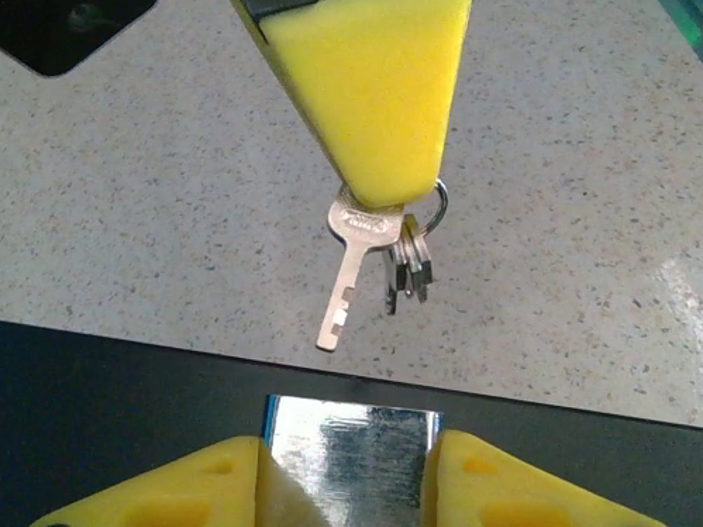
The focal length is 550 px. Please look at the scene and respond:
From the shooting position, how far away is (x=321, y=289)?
0.317m

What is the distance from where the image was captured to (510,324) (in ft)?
0.947

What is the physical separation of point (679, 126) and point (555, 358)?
0.530ft

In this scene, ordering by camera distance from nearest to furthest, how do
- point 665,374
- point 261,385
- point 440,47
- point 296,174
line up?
1. point 440,47
2. point 261,385
3. point 665,374
4. point 296,174

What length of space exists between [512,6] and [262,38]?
1.159 ft

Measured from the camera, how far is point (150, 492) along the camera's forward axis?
0.231ft

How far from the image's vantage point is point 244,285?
12.91 inches

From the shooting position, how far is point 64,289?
1.150 ft

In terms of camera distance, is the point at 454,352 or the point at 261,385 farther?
the point at 454,352

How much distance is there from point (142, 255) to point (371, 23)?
0.299 m

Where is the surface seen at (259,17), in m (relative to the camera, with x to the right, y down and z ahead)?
(-0.015, -0.040, 0.089)

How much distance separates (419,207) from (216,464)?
26.3 cm

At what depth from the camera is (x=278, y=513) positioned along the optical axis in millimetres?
82

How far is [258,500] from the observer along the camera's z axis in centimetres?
8.1

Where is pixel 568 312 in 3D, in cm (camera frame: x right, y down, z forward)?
(11.2, 2.5, 28.6)

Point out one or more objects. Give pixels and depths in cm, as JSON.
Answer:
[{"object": "padlock", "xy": [344, 476], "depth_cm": 8.4}, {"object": "key", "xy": [348, 279], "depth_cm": 10.2}, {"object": "black box", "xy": [69, 413], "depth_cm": 11.7}]

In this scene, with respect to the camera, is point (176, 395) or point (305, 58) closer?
point (305, 58)

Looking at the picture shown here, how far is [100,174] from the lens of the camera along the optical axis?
38.9 cm
